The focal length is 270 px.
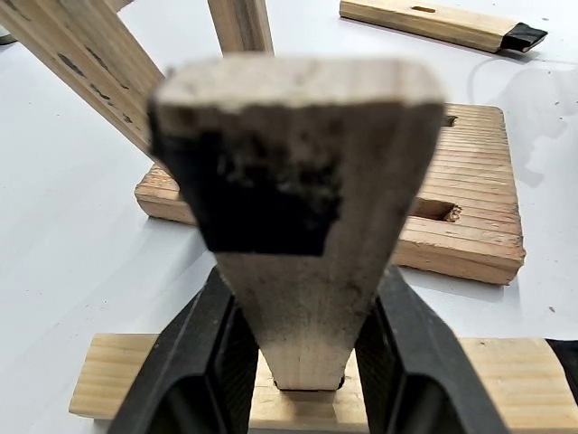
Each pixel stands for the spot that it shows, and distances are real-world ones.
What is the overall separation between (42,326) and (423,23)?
434mm

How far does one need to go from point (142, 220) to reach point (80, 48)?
4.39 inches

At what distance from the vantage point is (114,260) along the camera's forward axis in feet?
0.563

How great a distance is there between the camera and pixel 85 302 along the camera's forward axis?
0.156 meters

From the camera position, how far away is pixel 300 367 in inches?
3.20

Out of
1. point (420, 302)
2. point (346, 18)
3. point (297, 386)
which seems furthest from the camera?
point (346, 18)

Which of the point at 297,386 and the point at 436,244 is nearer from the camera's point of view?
the point at 297,386

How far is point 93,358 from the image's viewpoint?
122mm

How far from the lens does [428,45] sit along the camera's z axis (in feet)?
0.984

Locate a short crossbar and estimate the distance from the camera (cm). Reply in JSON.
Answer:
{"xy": [306, 271], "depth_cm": 4.6}

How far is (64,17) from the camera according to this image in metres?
0.092

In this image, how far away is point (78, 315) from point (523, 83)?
386mm

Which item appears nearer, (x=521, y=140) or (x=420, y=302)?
(x=420, y=302)

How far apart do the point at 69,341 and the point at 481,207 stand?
9.13 inches

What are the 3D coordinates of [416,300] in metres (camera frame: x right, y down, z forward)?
(0.028, 0.015, 0.064)

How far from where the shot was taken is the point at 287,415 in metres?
0.101

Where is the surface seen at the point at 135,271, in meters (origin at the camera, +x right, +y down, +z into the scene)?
(-0.097, 0.023, 0.166)

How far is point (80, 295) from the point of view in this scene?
15.9 cm
